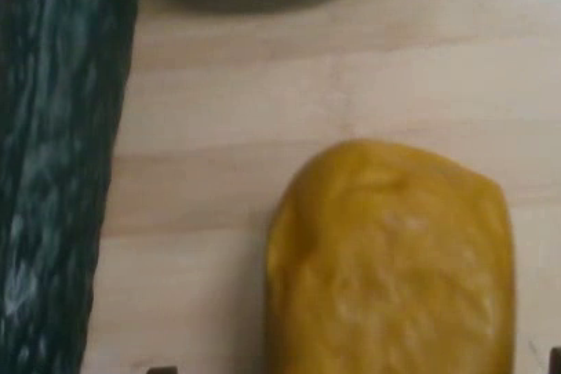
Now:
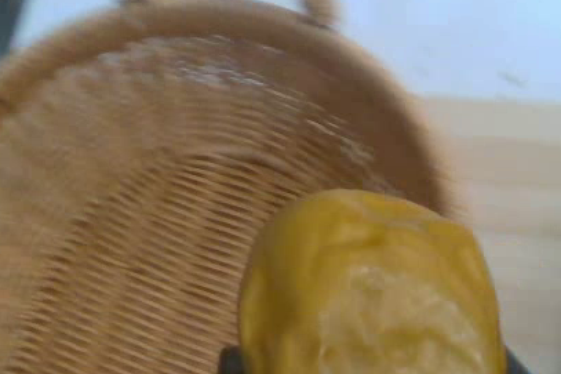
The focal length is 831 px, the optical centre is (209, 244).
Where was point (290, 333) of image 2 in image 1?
moved
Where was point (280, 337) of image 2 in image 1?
moved
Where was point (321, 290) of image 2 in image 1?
moved
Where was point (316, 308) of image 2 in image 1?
moved
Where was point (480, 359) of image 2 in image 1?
moved
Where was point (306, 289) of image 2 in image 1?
moved
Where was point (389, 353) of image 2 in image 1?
moved
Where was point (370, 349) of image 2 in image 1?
moved
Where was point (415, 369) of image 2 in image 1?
moved
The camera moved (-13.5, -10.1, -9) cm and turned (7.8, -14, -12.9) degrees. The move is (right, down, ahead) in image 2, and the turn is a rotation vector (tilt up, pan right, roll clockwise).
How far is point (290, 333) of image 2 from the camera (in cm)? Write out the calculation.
In image 1: it moved, so can't triangulate
Depth by eye ≈ 14.7 cm
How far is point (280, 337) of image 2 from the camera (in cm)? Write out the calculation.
In image 1: it moved, so can't triangulate
Depth by eye ≈ 14.9 cm
